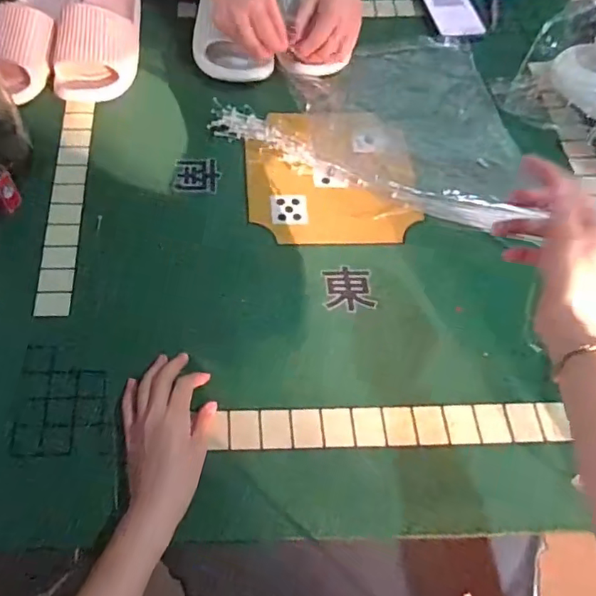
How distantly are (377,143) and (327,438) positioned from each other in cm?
41.4

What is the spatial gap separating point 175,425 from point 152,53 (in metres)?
0.626

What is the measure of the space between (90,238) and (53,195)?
0.083m

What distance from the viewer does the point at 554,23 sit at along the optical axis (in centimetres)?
75.1

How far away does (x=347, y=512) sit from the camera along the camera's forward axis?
503 mm

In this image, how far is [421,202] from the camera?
695mm

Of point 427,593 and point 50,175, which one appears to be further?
point 50,175

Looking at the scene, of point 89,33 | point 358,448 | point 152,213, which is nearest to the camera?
point 358,448

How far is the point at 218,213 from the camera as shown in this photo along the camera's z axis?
0.657 meters

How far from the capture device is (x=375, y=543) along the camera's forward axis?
0.487m

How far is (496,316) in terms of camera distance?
24.30 inches

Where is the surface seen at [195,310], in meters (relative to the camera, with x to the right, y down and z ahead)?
(-0.120, 0.016, 0.582)

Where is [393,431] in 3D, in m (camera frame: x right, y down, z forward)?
(0.091, 0.137, 0.544)

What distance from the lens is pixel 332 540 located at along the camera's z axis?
487 millimetres

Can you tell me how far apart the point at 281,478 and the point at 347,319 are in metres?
0.196

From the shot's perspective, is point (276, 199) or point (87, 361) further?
point (276, 199)

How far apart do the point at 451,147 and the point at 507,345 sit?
0.939 ft

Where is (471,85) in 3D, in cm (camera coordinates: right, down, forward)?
(23.8, -30.0, 80.8)

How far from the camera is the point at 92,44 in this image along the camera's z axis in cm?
73.0

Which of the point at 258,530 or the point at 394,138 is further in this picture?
the point at 394,138

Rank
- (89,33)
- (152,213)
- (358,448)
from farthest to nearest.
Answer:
(89,33), (152,213), (358,448)

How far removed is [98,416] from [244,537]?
190 millimetres

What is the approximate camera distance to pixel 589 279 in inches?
17.07
